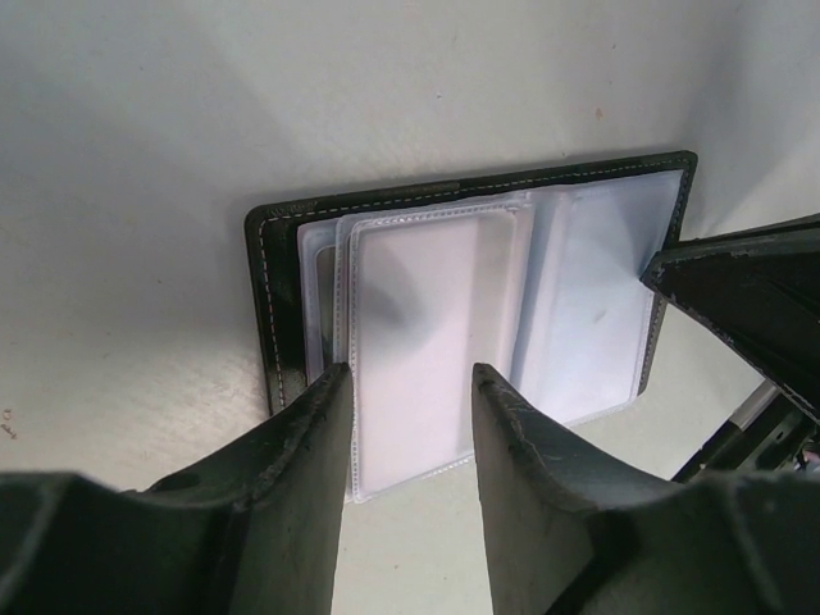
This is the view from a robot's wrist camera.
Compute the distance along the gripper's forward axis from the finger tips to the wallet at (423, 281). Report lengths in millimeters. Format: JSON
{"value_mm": 23}

